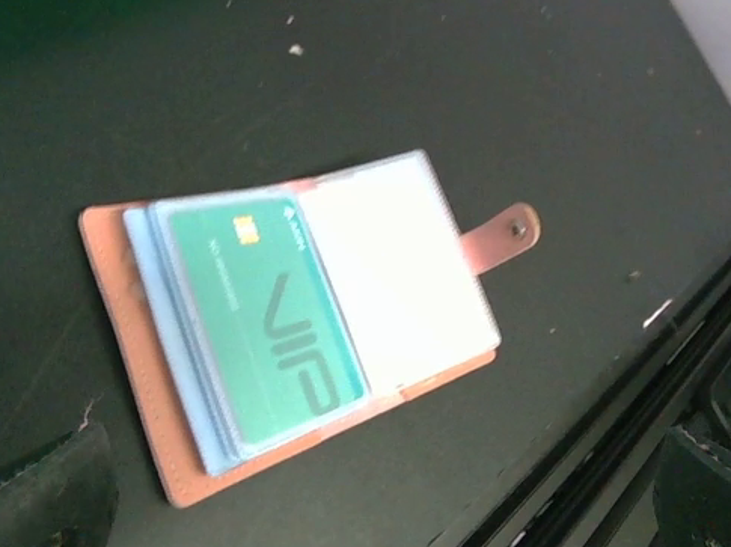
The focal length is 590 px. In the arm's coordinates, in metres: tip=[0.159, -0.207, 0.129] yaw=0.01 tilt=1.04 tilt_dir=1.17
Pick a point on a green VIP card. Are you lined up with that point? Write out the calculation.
Green VIP card: pixel (272, 335)
Spot straight below the gripper: (174, 504)
Offset right in the picture ≈ 0.023 m
Offset up in the picture ≈ 0.058 m
Picture right, in the arm's axes = (cos(yaw), sin(yaw)) = (cos(0.01), sin(0.01)) = (1.000, 0.010)
Picture up, in the arm's axes = (-sin(yaw), cos(yaw)) = (-0.010, 1.000)
Move = offset right × picture right + offset up × picture up = 0.023 × (1.000, 0.010) + 0.058 × (-0.010, 1.000) = (0.022, 0.058) m
Goal = tip + move = (0.159, -0.207) + (0.022, 0.058) = (0.181, -0.149) m
Distance to move = √(0.022² + 0.058²) = 0.062 m
Lined up (within 0.02 m)? 0.062 ≥ 0.02, so no
